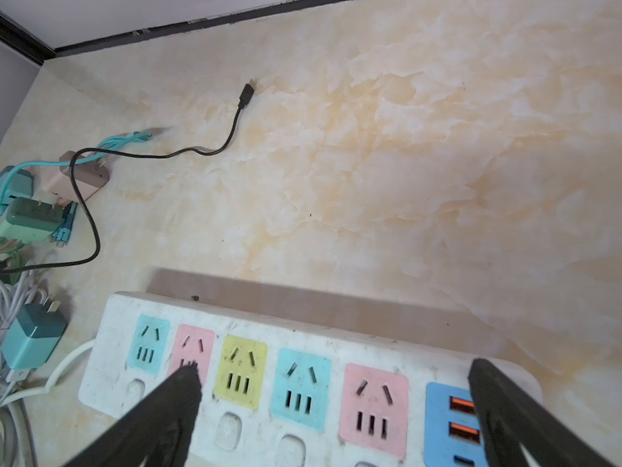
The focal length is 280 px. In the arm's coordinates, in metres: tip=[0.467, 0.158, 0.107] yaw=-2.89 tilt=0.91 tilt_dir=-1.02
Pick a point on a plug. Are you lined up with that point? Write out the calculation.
Plug: pixel (246, 96)
Where the gripper would land, going straight down: (371, 362)
Error right in the image ≈ -0.119 m
Error up in the image ≈ 0.226 m
Image right, in the arm's axes = (cos(yaw), sin(yaw)) = (cos(-2.89), sin(-2.89)) = (-0.969, -0.249)
Image up, in the arm's axes = (-sin(yaw), cos(yaw)) = (0.249, -0.969)
Move = error right · image right + error up · image up = -0.119 · (-0.969, -0.249) + 0.226 · (0.249, -0.969) = (0.172, -0.189) m
New position = tip + move = (0.467, 0.158) + (0.172, -0.189) = (0.639, -0.031) m
Distance to move = √(0.172² + (-0.189)²) = 0.256 m
Lined up (within 0.02 m)? 0.256 ≥ 0.02, so no
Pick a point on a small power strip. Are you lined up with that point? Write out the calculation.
Small power strip: pixel (320, 401)
Where the gripper would land, going straight down: (371, 362)
Error right in the image ≈ -0.029 m
Error up in the image ≈ -0.018 m
Image right, in the arm's axes = (cos(yaw), sin(yaw)) = (cos(-2.89), sin(-2.89)) = (-0.969, -0.249)
Image up, in the arm's axes = (-sin(yaw), cos(yaw)) = (0.249, -0.969)
Move = error right · image right + error up · image up = -0.029 · (-0.969, -0.249) + (-0.018) · (0.249, -0.969) = (0.024, 0.025) m
New position = tip + move = (0.467, 0.158) + (0.024, 0.025) = (0.491, 0.183) m
Distance to move = √(0.024² + 0.025²) = 0.035 m
Lined up (within 0.02 m)? 0.035 ≥ 0.02, so no
